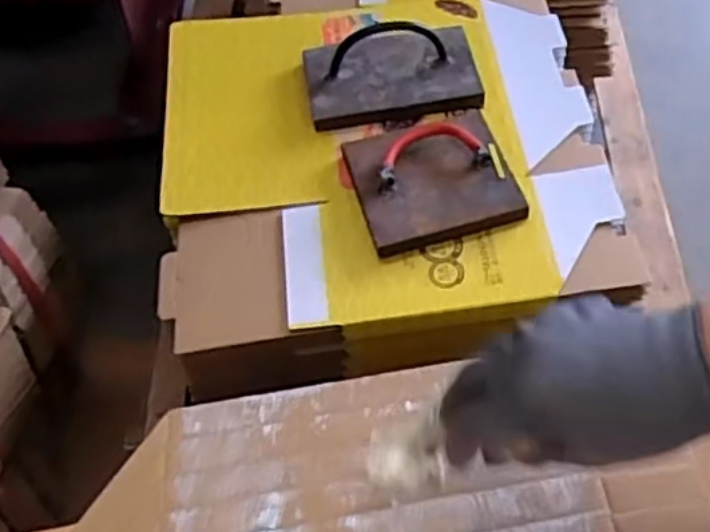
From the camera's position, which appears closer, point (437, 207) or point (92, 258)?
point (437, 207)

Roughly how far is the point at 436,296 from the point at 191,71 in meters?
0.535

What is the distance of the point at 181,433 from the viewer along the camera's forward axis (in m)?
0.525

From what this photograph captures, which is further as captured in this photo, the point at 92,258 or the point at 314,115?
the point at 92,258

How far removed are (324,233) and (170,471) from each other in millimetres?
547

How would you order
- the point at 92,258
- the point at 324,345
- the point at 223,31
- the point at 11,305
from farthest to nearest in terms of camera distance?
the point at 92,258
the point at 223,31
the point at 11,305
the point at 324,345

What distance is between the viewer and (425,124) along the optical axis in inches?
41.83

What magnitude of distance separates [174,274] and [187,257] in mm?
28

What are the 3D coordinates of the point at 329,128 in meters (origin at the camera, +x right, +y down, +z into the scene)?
(-0.034, -0.193, 1.126)

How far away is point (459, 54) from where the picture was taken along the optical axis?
116.1cm

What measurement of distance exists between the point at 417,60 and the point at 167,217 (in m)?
0.414

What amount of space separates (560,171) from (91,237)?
983 mm

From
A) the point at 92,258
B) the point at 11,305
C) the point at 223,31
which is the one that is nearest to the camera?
the point at 11,305

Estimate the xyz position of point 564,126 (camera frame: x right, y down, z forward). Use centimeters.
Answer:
(29.6, -19.8, 109.0)

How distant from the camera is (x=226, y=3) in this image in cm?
191.3

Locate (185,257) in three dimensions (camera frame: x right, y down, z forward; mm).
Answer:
(-209, -12, 1037)

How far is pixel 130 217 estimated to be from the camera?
1644 mm

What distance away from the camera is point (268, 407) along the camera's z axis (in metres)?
0.531

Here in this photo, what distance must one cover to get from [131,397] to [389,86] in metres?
0.715

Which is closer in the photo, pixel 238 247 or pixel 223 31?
pixel 238 247

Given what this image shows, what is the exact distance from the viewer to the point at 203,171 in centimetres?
109.4

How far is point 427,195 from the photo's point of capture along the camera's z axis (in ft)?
3.336

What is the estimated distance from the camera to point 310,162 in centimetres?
109.6
